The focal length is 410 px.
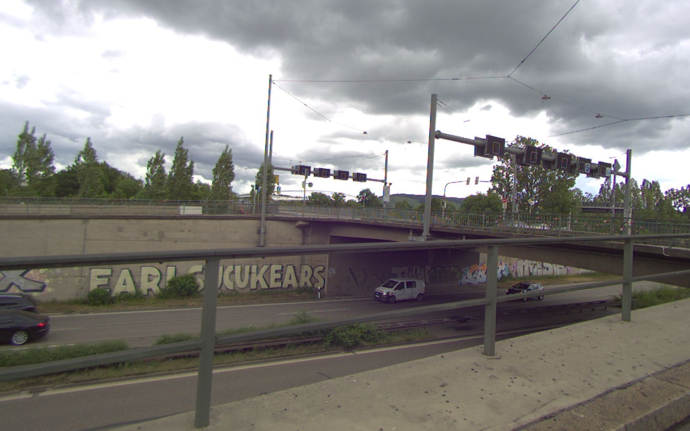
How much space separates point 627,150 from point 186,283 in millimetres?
40583

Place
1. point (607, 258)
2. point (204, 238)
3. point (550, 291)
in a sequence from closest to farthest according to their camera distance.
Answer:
point (607, 258)
point (204, 238)
point (550, 291)

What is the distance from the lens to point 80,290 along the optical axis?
2833 centimetres

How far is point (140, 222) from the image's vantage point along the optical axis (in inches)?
1192

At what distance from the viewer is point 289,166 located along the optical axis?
182ft

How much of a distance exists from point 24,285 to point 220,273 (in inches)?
508

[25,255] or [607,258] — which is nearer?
[607,258]

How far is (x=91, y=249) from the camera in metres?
28.6

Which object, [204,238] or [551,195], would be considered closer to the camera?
[204,238]

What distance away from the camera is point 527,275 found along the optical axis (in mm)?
55544

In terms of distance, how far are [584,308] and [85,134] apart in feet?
158

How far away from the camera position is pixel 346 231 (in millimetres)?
35693

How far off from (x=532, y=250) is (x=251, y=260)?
73.2ft

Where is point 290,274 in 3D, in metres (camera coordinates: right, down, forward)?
(-4.94, 5.06, 36.84)

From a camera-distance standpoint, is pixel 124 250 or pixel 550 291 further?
pixel 550 291

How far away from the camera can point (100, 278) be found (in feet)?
95.0

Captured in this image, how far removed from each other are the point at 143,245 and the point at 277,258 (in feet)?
35.9

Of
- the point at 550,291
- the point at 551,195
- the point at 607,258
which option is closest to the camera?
the point at 607,258

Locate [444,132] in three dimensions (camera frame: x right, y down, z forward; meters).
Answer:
(6.21, -4.99, 25.77)

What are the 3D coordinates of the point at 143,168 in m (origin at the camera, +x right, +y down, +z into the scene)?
(-20.34, -4.55, 40.77)

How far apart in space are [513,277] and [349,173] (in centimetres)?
2599

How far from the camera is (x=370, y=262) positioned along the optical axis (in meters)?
41.3

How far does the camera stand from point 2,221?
2594 centimetres
